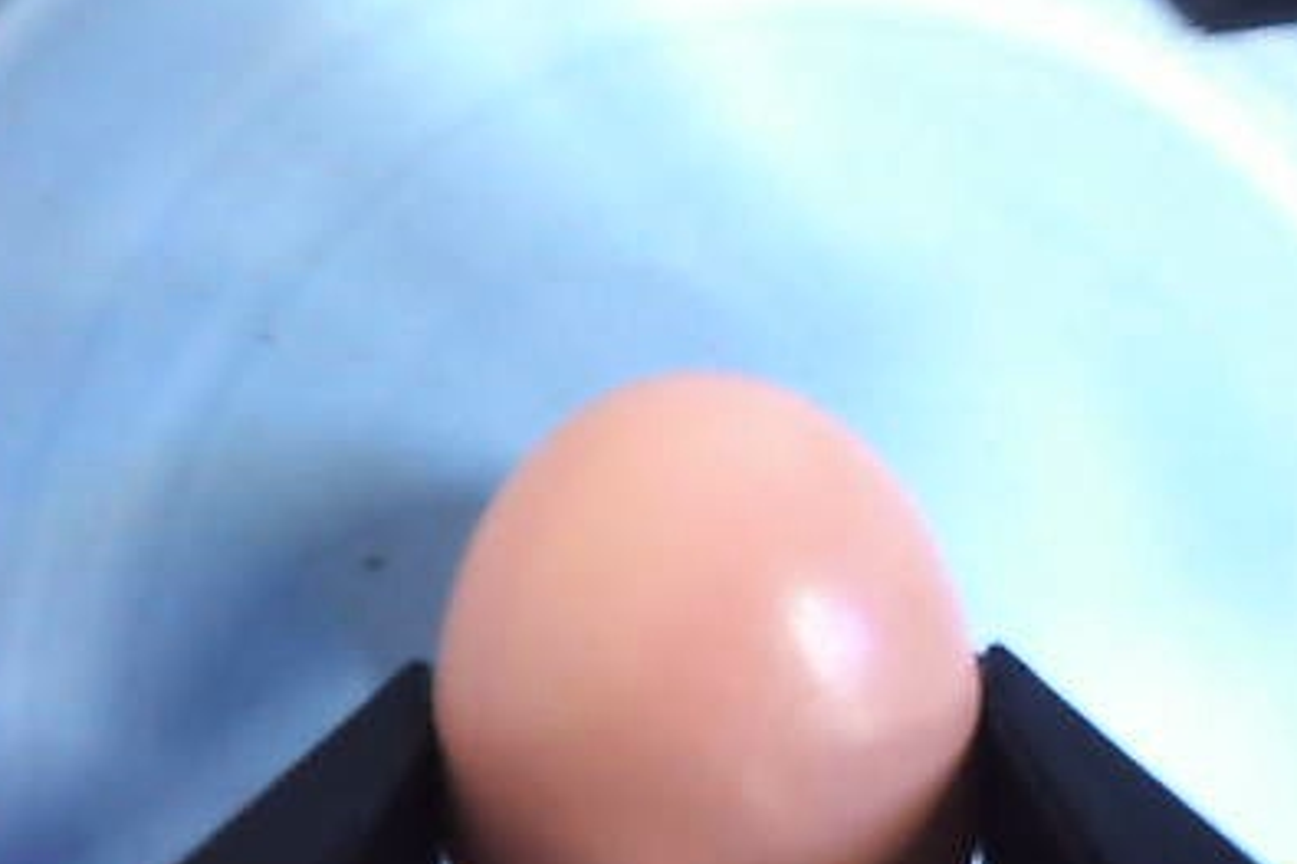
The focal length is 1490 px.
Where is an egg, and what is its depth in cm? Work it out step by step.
Position in the image: (707, 681)
Edges: (441, 742), (970, 742)
Span in the image = 970 - 441 = 529 px
True span ≈ 3.6 cm
Distance from the camera = focal length × true span / span in the image = 1490 × 3.6 / 529 = 10.1 cm
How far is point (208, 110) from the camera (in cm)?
18.8
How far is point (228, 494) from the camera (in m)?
0.189
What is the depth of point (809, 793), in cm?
9.4
